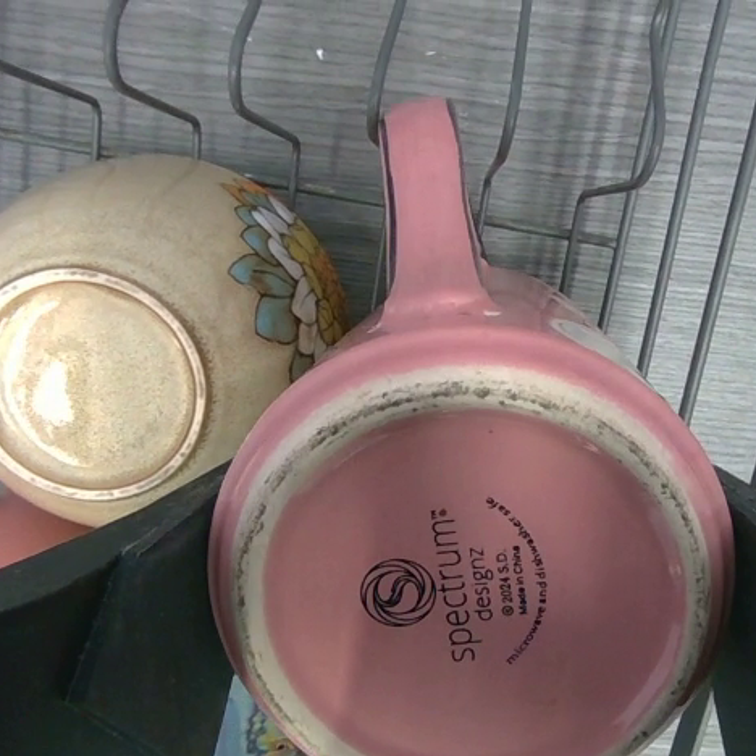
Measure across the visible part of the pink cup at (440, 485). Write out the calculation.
Actual span ≈ 7.2 cm
Edges: (226, 645), (617, 354)
Span in the image = √((617 − 226)² + (645 − 354)²) = 487 px
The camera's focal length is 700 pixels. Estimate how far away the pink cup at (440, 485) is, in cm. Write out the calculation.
Distance = focal length × actual span / span in the image = 700 × 7.2 / 487 = 10.3 cm
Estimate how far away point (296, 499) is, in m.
0.096
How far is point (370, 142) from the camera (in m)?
0.238
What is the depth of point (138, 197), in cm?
17.2
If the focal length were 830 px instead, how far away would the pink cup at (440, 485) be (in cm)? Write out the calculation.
Distance = focal length × actual span / span in the image = 830 × 7.2 / 487 = 12.3 cm
